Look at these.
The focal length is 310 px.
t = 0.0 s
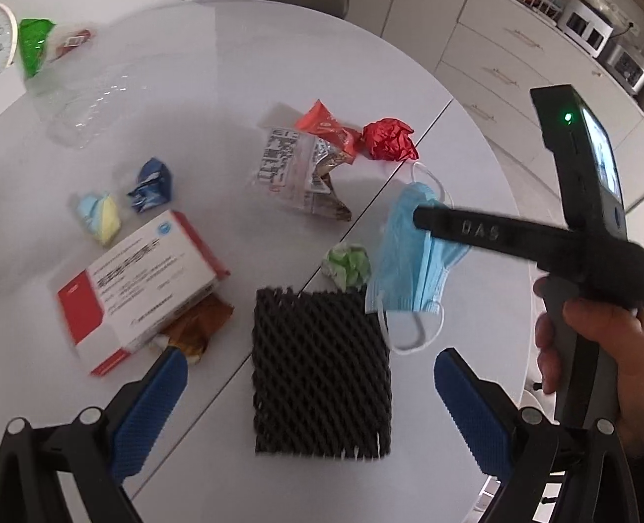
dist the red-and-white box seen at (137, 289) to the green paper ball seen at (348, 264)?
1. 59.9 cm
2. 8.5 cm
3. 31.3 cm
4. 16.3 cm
4.
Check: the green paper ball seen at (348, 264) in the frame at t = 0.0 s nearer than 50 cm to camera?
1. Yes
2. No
1.
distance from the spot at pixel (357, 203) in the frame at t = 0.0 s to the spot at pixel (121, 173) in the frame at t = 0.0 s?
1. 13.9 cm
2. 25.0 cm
2.
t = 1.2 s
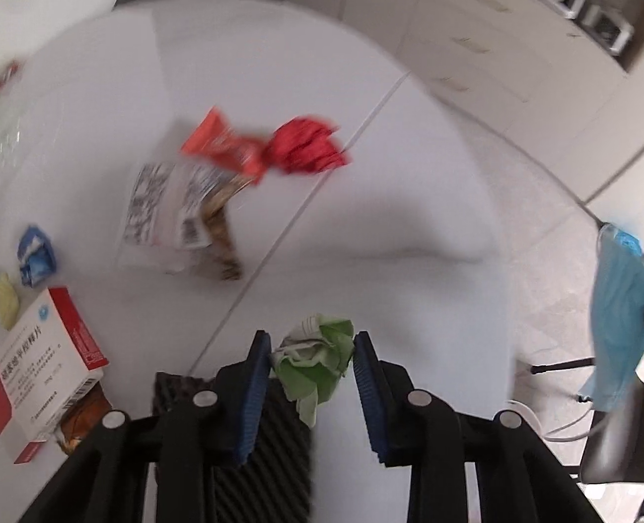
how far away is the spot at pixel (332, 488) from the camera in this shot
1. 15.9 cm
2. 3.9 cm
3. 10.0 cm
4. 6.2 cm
1.
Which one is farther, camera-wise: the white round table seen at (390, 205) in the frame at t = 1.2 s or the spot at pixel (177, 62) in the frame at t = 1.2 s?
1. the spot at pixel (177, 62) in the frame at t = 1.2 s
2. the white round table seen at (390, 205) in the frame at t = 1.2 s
1.
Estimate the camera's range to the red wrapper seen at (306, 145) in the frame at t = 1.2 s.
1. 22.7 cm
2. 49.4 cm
1.
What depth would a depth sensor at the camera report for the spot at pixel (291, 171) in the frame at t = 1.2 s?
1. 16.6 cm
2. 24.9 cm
2.
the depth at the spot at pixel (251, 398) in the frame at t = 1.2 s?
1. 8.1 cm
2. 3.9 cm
1.
